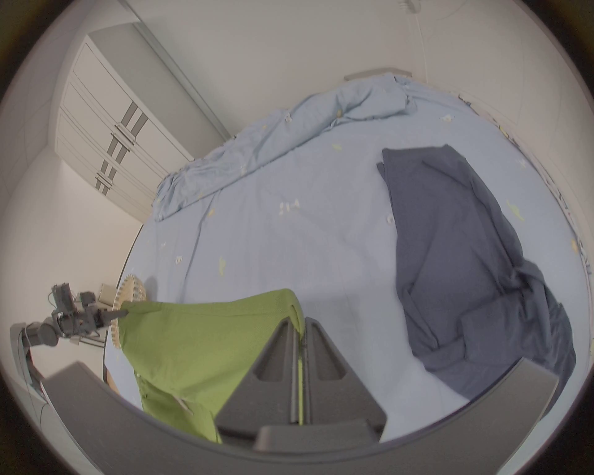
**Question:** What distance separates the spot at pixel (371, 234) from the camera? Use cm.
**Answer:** 24.3

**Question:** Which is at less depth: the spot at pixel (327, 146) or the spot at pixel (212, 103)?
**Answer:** spot at pixel (327, 146)

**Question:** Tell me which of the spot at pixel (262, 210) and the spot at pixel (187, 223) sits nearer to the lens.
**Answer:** spot at pixel (262, 210)

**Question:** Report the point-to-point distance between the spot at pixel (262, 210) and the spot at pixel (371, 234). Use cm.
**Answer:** 25.3

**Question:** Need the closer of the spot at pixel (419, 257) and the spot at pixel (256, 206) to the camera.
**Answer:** spot at pixel (419, 257)

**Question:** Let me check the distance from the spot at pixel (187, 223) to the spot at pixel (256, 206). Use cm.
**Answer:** 34.7

